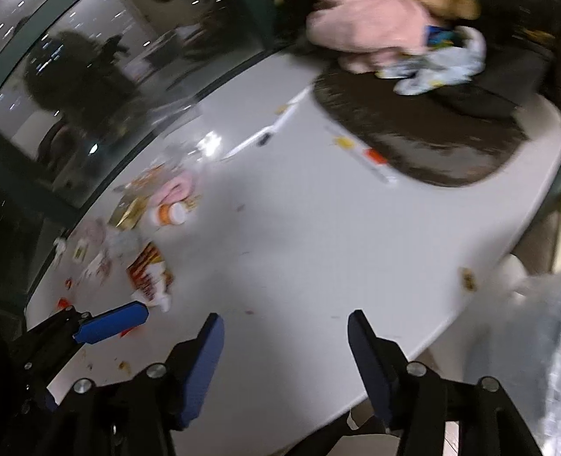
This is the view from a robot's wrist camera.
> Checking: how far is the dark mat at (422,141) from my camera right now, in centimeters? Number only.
33.7
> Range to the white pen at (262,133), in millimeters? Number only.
513
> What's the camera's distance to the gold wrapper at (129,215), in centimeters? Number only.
52.4
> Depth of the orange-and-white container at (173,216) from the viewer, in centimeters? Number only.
45.3
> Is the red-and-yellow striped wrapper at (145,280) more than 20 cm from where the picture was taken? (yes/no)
Yes.
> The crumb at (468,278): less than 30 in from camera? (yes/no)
Yes.
